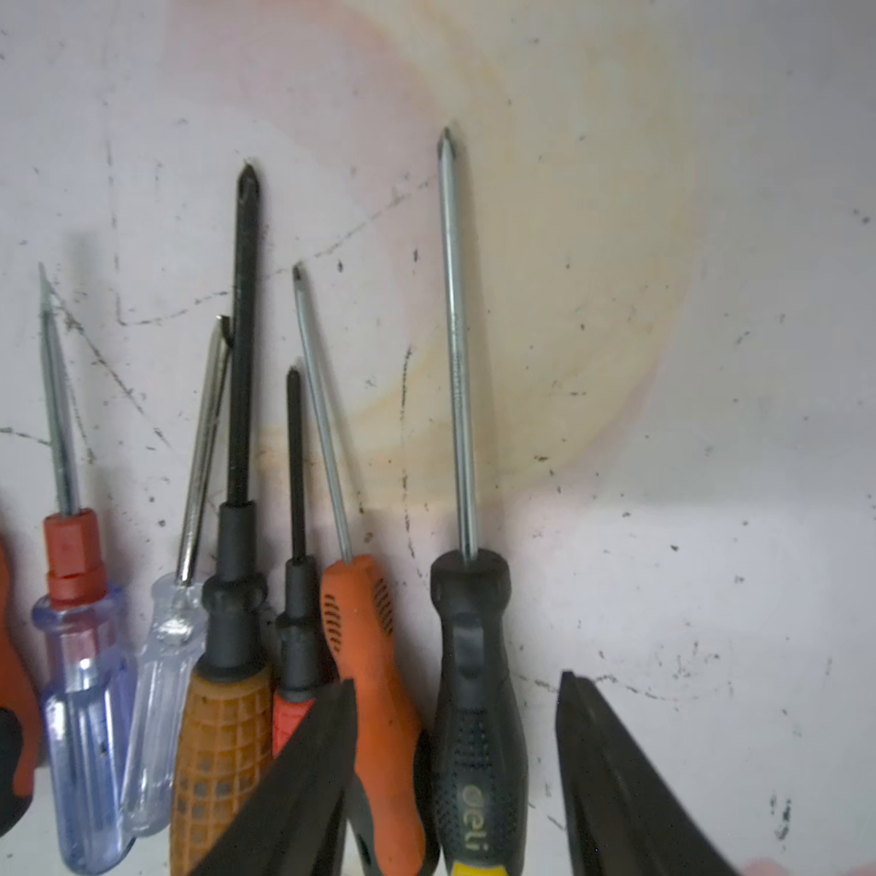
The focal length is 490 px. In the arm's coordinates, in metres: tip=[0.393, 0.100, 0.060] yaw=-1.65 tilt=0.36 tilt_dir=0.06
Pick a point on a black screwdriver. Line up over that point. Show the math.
Black screwdriver: pixel (474, 681)
Where the gripper would land: (459, 636)
Error right in the picture: about 0.004 m
Error up in the picture: about -0.012 m
Picture right, in the arm's axes = (cos(yaw), sin(yaw)) = (cos(-1.65), sin(-1.65)) = (-0.079, -0.997)
Picture up, in the arm's axes = (-sin(yaw), cos(yaw)) = (0.997, -0.079)
Move = error right * picture right + error up * picture up = 0.004 * (-0.079, -0.997) + (-0.012) * (0.997, -0.079) = (-0.012, -0.003) m
Goal = tip + move = (0.393, 0.100) + (-0.012, -0.003) = (0.381, 0.097) m
Distance to move = sqrt((-0.012)^2 + (-0.003)^2) = 0.012 m
Lined up before moving (within 0.02 m)? 0.012 < 0.02, so yes
